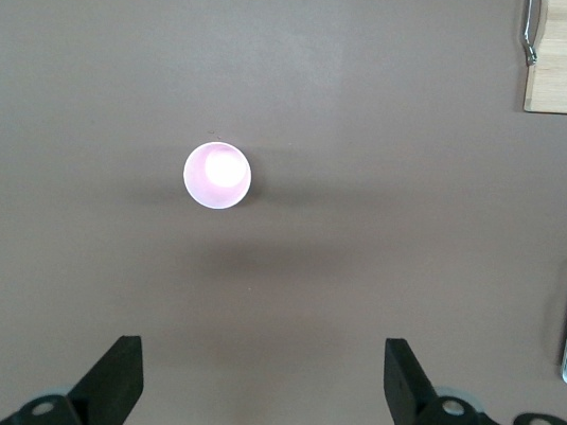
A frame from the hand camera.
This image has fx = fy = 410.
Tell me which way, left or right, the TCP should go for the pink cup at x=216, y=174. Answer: With the gripper as reference, the pink cup at x=216, y=174 sits to the left.
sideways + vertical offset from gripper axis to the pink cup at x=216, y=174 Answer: The sideways and vertical offset from the gripper's axis to the pink cup at x=216, y=174 is 3.5 inches left and 2.1 inches up.
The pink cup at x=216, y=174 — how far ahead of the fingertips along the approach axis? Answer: The approach-axis offset between the TCP and the pink cup at x=216, y=174 is 15.1 inches.
